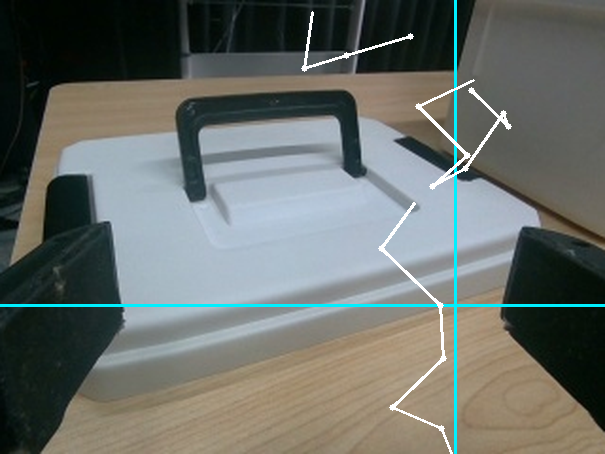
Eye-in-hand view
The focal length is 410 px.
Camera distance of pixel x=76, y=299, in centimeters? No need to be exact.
Somewhere near 7 centimeters.
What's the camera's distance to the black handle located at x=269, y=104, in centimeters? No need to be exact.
Roughly 22 centimeters.
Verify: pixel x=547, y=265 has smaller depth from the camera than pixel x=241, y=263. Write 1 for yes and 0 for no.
1
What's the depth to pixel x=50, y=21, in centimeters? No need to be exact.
The camera is 149 centimeters from pixel x=50, y=21.
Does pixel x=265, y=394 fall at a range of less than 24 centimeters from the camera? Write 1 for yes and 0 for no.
1
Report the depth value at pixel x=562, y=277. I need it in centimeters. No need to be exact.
Approximately 8 centimeters.
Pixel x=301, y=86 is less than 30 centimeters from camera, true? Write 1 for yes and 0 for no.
0
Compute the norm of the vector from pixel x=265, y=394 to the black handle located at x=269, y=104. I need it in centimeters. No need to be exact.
Roughly 15 centimeters.
